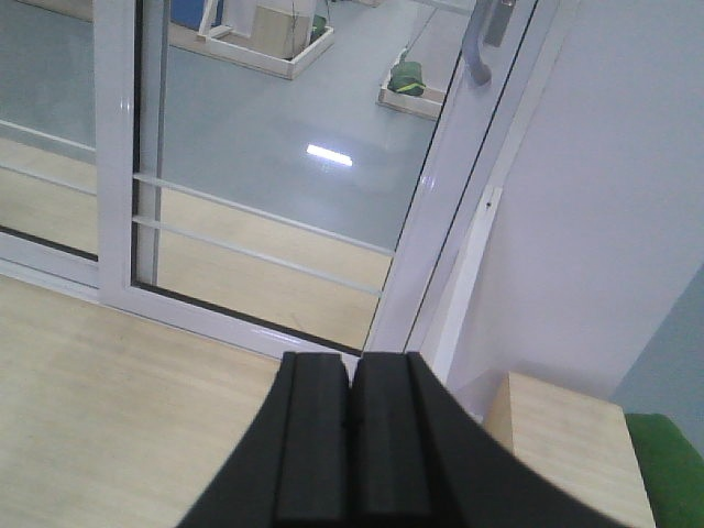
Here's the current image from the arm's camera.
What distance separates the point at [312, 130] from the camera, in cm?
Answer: approximately 106.5 centimetres
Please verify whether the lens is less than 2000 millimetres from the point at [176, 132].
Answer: yes
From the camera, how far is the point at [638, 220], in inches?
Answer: approximately 39.5 inches
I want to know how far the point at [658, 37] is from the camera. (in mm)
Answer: approximately 884 millimetres
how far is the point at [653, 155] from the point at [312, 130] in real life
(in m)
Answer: approximately 0.615 metres
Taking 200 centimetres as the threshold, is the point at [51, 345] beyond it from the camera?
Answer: no
